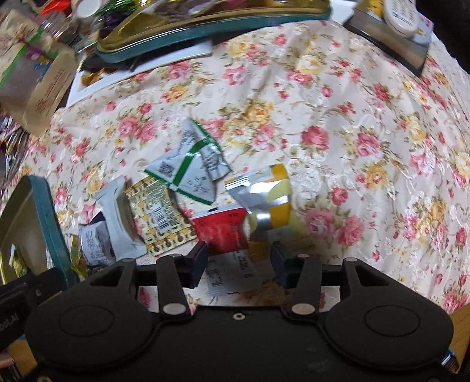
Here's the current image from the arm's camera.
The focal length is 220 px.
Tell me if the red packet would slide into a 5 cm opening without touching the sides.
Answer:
Yes
